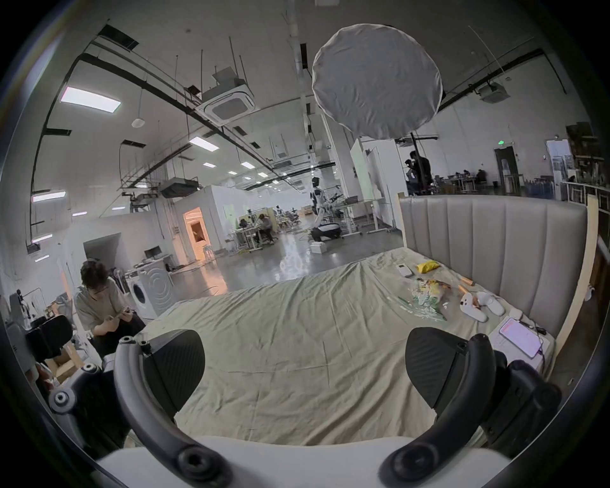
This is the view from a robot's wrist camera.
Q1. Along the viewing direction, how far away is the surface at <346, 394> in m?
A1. 0.34 metres

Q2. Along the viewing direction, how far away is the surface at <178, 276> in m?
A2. 5.12 metres

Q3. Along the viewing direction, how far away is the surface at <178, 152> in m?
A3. 4.10 metres

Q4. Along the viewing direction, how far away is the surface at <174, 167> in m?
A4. 5.93 metres

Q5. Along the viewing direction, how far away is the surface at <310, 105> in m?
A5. 5.61 metres

